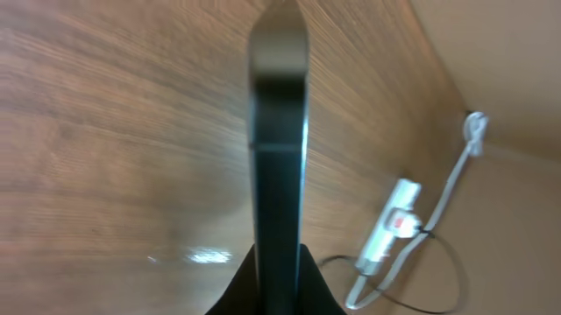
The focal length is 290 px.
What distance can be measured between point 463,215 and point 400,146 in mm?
484

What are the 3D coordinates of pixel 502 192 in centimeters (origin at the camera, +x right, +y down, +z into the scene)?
(60.9, 9.2, 77.3)

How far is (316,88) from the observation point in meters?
0.32

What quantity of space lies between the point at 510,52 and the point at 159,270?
531 mm

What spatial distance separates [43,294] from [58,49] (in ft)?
0.59

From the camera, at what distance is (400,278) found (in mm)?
768

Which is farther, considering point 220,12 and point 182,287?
point 182,287

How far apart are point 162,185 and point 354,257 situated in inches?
16.29

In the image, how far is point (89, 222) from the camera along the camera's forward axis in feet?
0.71

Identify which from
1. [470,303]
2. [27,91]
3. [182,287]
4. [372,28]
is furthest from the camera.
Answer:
[470,303]

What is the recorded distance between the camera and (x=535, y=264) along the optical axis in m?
0.69

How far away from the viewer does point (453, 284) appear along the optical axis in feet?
2.59

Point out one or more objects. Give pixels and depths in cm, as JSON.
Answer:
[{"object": "socket", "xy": [392, 225], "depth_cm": 53.9}, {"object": "phone", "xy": [280, 150], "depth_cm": 4.7}]

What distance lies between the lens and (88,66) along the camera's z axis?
0.18 meters

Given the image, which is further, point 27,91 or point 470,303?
point 470,303

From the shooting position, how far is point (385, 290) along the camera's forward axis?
721 millimetres

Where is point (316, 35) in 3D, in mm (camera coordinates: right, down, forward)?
(38, -129, 297)

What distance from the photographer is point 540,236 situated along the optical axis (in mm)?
700
